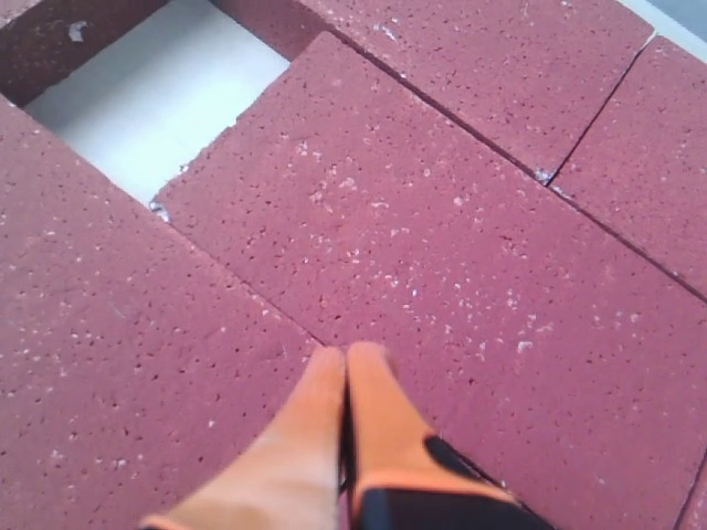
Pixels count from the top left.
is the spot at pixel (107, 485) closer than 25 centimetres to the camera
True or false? true
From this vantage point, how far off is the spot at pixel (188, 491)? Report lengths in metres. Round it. approximately 0.19 metres
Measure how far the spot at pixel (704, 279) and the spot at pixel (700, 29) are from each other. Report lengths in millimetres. approximately 205 millimetres
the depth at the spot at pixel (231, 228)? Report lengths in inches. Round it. approximately 9 inches
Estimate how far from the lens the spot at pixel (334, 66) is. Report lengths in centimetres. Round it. approximately 25 centimetres
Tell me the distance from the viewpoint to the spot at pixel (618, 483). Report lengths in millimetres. approximately 209 millimetres
